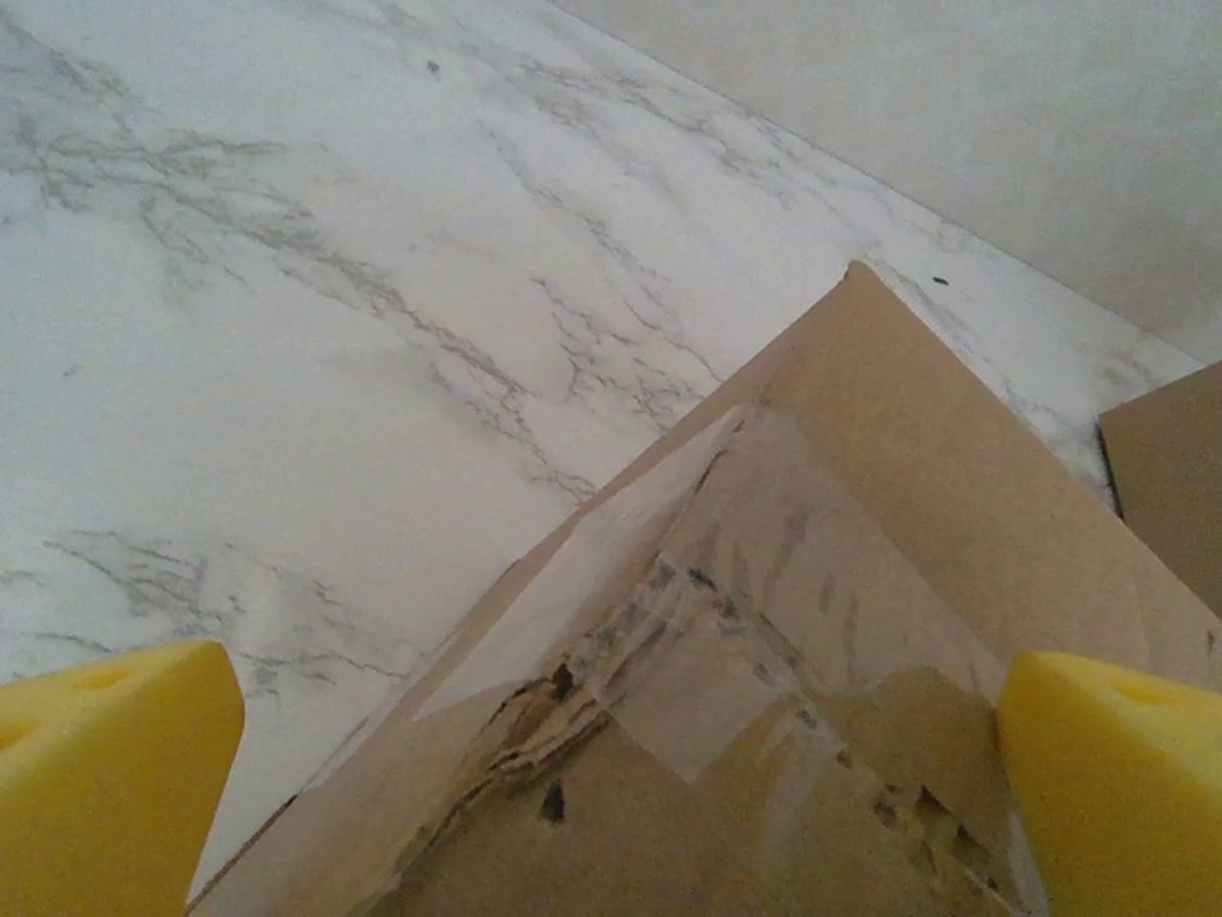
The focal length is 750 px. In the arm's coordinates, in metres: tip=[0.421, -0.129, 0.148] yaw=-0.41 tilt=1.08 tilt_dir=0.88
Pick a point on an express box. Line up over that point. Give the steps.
Express box: at (860, 575)
Spot straight below the gripper: (615, 688)
Gap right in the picture ~ 0.021 m
Gap up in the picture ~ 0.011 m
Picture right, in the arm's axes = (cos(yaw), sin(yaw)) = (cos(-0.41), sin(-0.41)) = (0.917, -0.399)
Picture up, in the arm's axes = (-sin(yaw), cos(yaw)) = (0.399, 0.917)
Move = gap right * picture right + gap up * picture up = 0.021 * (0.917, -0.399) + 0.011 * (0.399, 0.917) = (0.024, 0.002) m
New position = tip + move = (0.421, -0.129) + (0.024, 0.002) = (0.445, -0.127) m
Length of the move = sqrt(0.024**2 + 0.002**2) = 0.024 m
Lined up before the move (within 0.02 m)? 0.024 >= 0.02, so no
